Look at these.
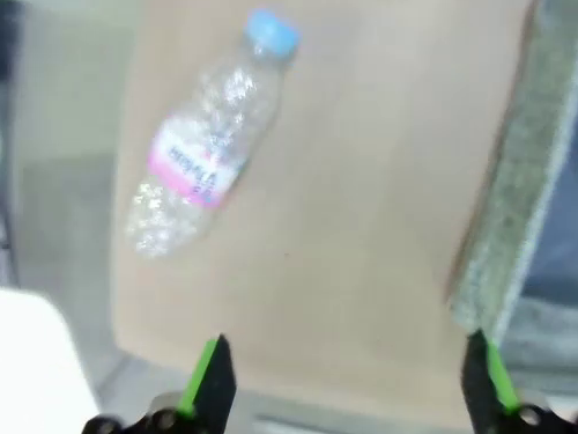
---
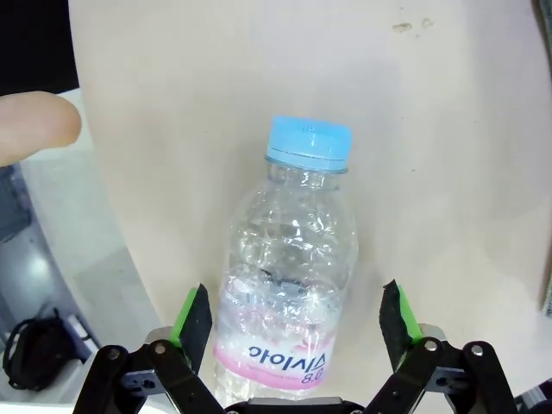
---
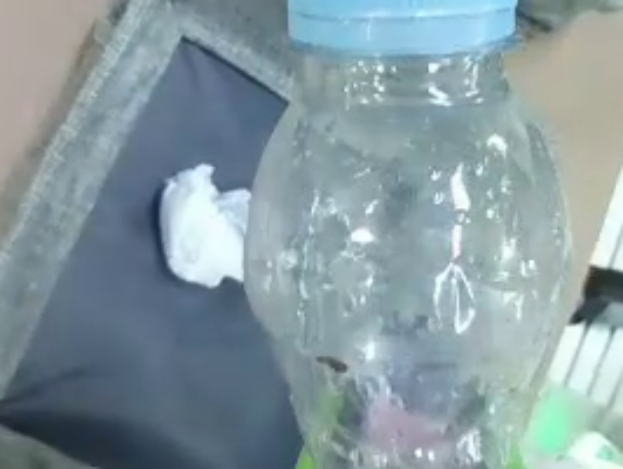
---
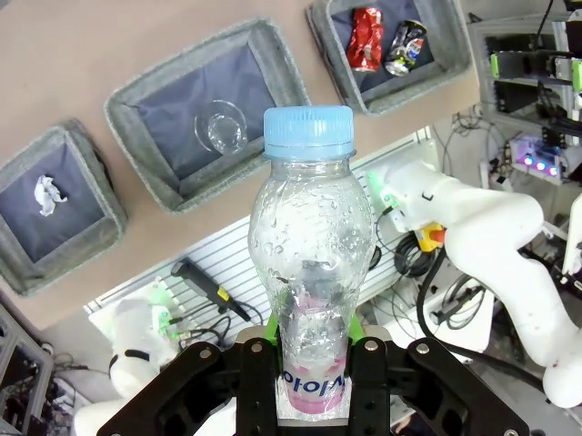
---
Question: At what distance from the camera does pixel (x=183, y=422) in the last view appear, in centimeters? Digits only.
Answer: 8.9

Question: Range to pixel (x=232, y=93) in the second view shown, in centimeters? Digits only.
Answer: 13.6

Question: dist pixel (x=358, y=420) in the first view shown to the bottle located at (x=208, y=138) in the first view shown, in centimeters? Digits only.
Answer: 137.7

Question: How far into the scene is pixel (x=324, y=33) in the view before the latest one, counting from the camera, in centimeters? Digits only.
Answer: 10.2

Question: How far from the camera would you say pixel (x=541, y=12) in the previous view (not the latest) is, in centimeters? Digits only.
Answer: 48.2

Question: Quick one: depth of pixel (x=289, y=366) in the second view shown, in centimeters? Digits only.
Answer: 12.3

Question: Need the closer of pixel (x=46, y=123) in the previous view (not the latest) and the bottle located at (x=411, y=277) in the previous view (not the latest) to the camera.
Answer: bottle located at (x=411, y=277) in the previous view (not the latest)

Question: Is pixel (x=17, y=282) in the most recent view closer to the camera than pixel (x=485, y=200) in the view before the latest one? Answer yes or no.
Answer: No

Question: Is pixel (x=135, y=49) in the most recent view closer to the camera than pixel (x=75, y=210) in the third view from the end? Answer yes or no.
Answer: Yes

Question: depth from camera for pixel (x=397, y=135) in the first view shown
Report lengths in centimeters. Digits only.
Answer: 26.5

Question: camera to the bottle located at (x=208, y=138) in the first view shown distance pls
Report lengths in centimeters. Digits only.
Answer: 24.2

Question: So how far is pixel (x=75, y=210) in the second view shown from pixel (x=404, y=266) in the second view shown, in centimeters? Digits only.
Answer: 135.8

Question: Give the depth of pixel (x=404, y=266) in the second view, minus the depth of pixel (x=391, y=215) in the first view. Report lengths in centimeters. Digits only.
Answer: -11.8

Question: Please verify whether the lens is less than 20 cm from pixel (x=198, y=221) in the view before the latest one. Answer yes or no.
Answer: No

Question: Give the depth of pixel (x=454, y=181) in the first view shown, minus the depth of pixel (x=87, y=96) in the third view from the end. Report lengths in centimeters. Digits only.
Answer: 12.6

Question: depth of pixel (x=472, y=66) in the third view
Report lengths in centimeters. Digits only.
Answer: 10.1

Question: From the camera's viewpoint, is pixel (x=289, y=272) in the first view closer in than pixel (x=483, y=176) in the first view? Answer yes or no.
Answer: No

